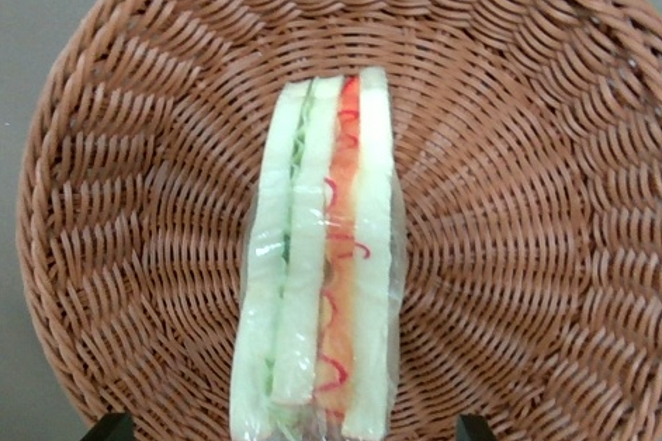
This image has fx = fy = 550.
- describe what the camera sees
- A sandwich in clear wrap lies in a round brown wicker basket, with white bread and green and orange-red fillings showing. The basket sits on a plain grey surface. Two dark gripper tips show at the bottom edge.
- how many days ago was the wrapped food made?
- Can't tell when it was made from the photo.
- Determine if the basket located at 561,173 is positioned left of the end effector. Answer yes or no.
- No
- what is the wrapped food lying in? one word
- Basket
